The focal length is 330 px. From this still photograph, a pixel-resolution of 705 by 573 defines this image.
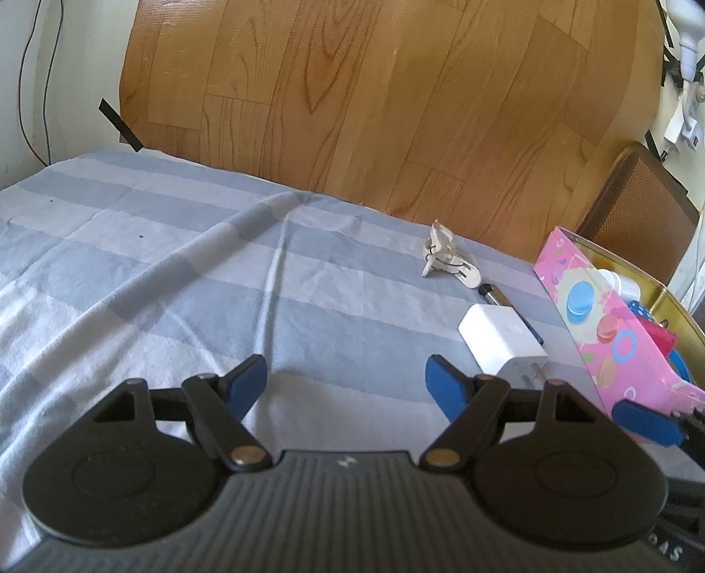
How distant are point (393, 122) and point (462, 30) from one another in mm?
147

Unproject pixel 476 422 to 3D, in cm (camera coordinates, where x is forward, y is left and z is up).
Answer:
(7.1, -3.2, -3.4)

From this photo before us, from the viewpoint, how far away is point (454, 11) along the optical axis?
263mm

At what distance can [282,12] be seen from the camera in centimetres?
27.6

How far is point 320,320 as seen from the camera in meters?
0.207

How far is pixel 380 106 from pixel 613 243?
17.45 inches

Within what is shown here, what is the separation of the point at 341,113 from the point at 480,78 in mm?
175

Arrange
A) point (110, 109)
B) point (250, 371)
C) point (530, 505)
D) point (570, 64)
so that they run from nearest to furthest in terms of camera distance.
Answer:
point (530, 505), point (250, 371), point (570, 64), point (110, 109)

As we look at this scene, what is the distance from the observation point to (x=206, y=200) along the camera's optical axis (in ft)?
1.010

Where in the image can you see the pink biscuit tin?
[617, 348]

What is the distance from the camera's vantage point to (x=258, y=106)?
0.346m

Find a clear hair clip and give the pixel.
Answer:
(443,256)

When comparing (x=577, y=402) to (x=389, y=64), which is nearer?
(x=577, y=402)

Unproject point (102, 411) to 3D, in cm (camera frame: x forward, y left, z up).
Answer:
(6.7, 6.5, -3.5)

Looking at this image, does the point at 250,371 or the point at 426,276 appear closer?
the point at 250,371

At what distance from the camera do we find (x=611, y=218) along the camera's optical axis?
0.392 metres

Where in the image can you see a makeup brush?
(507, 304)

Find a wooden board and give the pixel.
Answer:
[375, 97]

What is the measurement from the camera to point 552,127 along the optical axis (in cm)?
33.9

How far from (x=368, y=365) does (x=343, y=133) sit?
0.287 meters

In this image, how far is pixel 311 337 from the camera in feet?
0.633

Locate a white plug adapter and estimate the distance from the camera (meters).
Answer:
(500, 337), 0.195 meters
